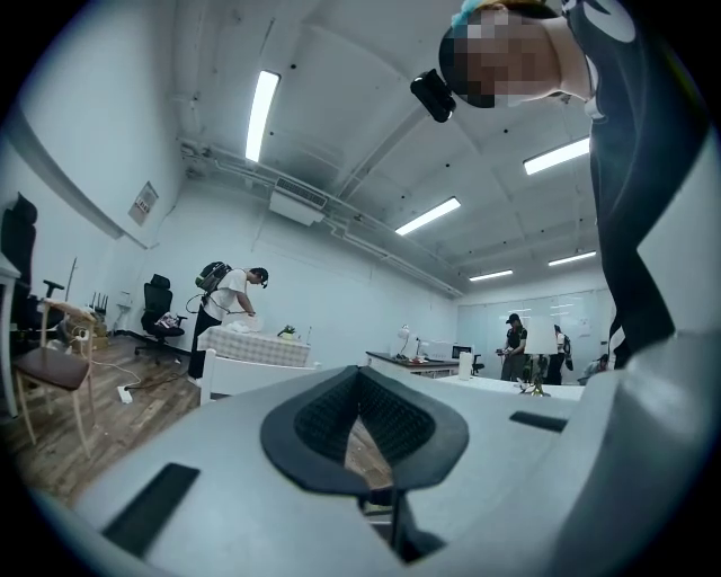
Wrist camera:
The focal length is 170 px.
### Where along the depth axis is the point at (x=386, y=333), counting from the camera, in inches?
164.6 inches

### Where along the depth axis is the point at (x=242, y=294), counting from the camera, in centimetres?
178.2 centimetres

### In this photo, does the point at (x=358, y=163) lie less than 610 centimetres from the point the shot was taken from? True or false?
true

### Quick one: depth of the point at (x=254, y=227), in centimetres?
288.4 centimetres

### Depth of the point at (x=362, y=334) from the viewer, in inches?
150.6 inches

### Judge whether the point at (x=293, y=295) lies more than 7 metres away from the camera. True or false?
false

